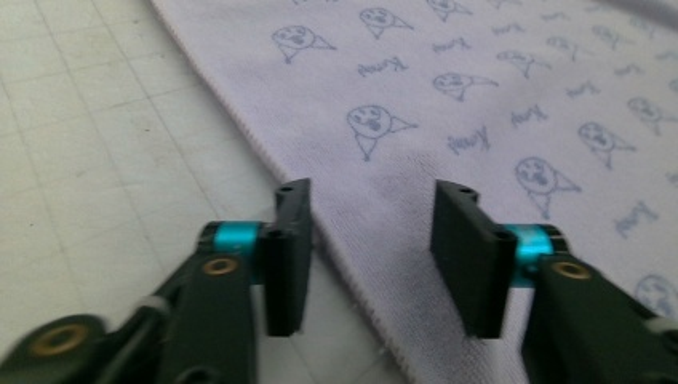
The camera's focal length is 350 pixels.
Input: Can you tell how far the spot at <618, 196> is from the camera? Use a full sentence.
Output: By my estimate, the spot at <618, 196> is 139mm from the camera.
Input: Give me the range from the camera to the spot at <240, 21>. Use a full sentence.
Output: The distance between the lens and the spot at <240, 21> is 157mm.
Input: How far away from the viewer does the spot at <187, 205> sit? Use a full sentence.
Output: The range from the camera to the spot at <187, 205> is 109mm.
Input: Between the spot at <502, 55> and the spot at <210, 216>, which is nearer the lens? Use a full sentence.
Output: Checking the spot at <210, 216> against the spot at <502, 55>, the one with less depth is the spot at <210, 216>.
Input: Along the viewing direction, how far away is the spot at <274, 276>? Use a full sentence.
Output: The distance from the camera to the spot at <274, 276> is 70mm.
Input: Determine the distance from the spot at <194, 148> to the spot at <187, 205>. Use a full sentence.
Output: Taking depth into account, the spot at <194, 148> and the spot at <187, 205> are 24mm apart.
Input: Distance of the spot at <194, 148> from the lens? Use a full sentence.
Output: Measured from the camera, the spot at <194, 148> is 121mm away.
